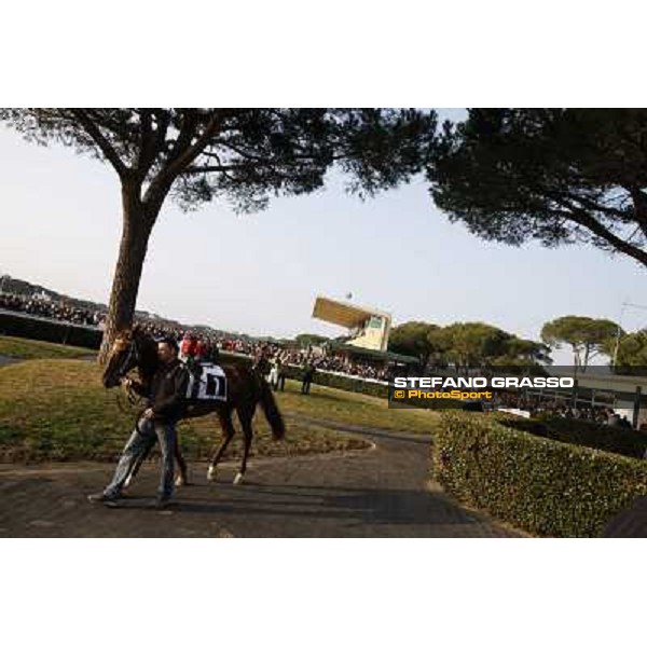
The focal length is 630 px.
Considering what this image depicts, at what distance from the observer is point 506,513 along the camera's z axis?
18.7 feet

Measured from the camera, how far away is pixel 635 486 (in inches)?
202

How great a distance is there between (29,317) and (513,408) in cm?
457

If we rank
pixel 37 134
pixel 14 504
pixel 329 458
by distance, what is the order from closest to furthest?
1. pixel 14 504
2. pixel 37 134
3. pixel 329 458

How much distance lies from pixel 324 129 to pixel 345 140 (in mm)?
252

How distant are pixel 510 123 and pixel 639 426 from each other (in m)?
4.30

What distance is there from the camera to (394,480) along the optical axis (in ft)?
19.6

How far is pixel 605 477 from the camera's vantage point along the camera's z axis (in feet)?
17.2

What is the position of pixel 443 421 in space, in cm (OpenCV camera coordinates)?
(119, 96, 619)

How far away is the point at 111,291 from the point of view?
512cm

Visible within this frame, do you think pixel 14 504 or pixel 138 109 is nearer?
pixel 14 504

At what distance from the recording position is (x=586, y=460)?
17.6ft

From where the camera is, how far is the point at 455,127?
5844mm

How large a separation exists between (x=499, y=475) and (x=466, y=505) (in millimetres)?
445

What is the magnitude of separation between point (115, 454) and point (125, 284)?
1397 millimetres

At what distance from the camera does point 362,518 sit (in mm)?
5105

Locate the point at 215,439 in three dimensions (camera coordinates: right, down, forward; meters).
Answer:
(-0.98, 1.05, 5.66)

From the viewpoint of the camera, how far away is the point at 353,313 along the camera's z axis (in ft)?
17.7

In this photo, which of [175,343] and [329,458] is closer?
[175,343]

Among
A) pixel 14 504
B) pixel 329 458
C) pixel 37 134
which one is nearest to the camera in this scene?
pixel 14 504

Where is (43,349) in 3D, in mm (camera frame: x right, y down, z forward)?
(-2413, 228, 5402)

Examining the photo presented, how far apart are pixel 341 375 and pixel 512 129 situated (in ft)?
10.1
